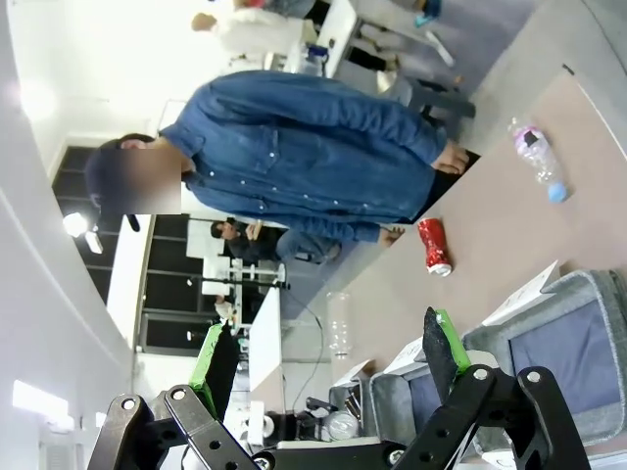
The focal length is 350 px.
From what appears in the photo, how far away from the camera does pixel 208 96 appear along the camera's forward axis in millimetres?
779

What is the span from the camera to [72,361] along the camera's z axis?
248.4 centimetres

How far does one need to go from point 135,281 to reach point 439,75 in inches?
192.00

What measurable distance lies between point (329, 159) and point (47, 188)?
228.3 centimetres

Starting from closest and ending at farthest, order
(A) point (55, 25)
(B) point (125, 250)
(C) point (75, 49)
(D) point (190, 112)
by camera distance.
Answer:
(D) point (190, 112)
(A) point (55, 25)
(C) point (75, 49)
(B) point (125, 250)

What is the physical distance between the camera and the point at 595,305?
1.306ft

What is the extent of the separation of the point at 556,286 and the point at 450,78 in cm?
193.8

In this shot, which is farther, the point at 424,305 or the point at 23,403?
the point at 23,403

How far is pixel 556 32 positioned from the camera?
3.906 feet

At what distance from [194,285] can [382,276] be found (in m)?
5.02

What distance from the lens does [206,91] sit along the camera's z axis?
2.579 ft

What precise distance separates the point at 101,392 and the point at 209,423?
412.9cm

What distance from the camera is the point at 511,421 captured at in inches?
3.44

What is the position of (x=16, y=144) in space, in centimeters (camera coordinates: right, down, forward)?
(-171.5, -55.8, 150.7)

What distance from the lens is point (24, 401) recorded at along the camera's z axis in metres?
1.56

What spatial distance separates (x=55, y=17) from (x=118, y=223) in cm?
330.1

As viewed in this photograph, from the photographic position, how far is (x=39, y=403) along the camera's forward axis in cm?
177.0

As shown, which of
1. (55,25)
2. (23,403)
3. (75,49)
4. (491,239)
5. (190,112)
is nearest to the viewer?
(491,239)

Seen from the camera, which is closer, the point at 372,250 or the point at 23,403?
the point at 23,403

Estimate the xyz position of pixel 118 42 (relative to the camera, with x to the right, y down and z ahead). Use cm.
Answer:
(-214.7, -218.7, 311.9)

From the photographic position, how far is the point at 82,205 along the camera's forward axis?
4496mm

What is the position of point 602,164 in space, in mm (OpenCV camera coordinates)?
(436, -116, 406)

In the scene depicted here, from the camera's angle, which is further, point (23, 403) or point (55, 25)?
point (55, 25)
